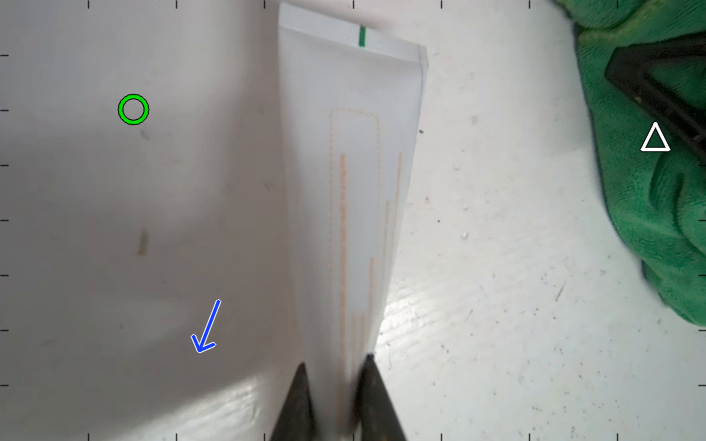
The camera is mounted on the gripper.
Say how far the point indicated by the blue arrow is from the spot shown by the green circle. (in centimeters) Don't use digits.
Eight centimetres.
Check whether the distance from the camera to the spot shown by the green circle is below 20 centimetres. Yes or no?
Yes.
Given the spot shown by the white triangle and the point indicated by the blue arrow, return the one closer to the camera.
The point indicated by the blue arrow.
